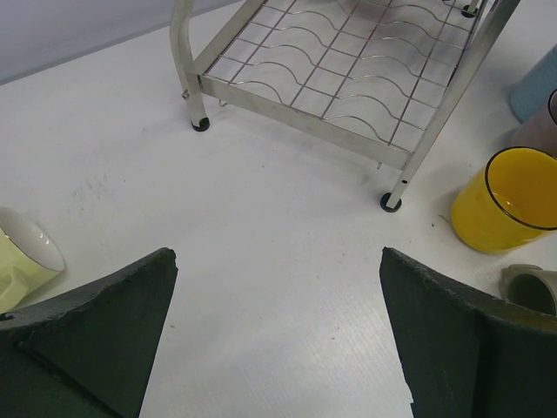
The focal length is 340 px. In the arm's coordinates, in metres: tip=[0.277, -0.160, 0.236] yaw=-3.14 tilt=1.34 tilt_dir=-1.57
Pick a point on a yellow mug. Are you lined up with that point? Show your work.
Yellow mug: at (503, 211)
Where the gripper would land, going straight down: (278, 327)
Offset right in the image: about 0.200 m
Offset up in the image: about 0.088 m
Image right, in the arm's axes = (cos(yaw), sin(yaw)) = (cos(-3.14), sin(-3.14)) = (-1.000, -0.002)
Image up, in the arm's axes = (-sin(yaw), cos(yaw)) = (0.002, -1.000)
Move = offset right * image right + offset up * image up = 0.200 * (-1.000, -0.002) + 0.088 * (0.002, -1.000) = (-0.200, -0.088) m
Target = tip + move = (0.277, -0.160) + (-0.200, -0.088) = (0.077, -0.248) m
Distance to move = sqrt((-0.200)^2 + (-0.088)^2) = 0.219 m
Lined up (within 0.02 m)? 0.219 >= 0.02, so no
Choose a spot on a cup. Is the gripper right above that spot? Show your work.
Cup: at (528, 286)
Where the gripper would land, going straight down: (278, 327)
Offset right in the image: about 0.246 m
Offset up in the image: about 0.036 m
Image right, in the arm's axes = (cos(yaw), sin(yaw)) = (cos(-3.14), sin(-3.14)) = (-1.000, -0.002)
Image up, in the arm's axes = (-sin(yaw), cos(yaw)) = (0.002, -1.000)
Move = offset right * image right + offset up * image up = 0.246 * (-1.000, -0.002) + 0.036 * (0.002, -1.000) = (-0.246, -0.036) m
Target = tip + move = (0.277, -0.160) + (-0.246, -0.036) = (0.031, -0.196) m
Distance to move = sqrt((-0.246)^2 + (-0.036)^2) = 0.249 m
Lined up (within 0.02 m)? 0.249 >= 0.02, so no
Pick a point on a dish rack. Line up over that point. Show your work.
Dish rack: at (370, 76)
Where the gripper would land, going straight down: (278, 327)
Offset right in the image: about 0.127 m
Offset up in the image: about 0.339 m
Image right, in the arm's axes = (cos(yaw), sin(yaw)) = (cos(-3.14), sin(-3.14)) = (-1.000, -0.002)
Image up, in the arm's axes = (-sin(yaw), cos(yaw)) = (0.002, -1.000)
Move = offset right * image right + offset up * image up = 0.127 * (-1.000, -0.002) + 0.339 * (0.002, -1.000) = (-0.126, -0.339) m
Target = tip + move = (0.277, -0.160) + (-0.126, -0.339) = (0.151, -0.499) m
Distance to move = sqrt((-0.126)^2 + (-0.339)^2) = 0.362 m
Lined up before the move (within 0.02 m)? 0.362 >= 0.02, so no
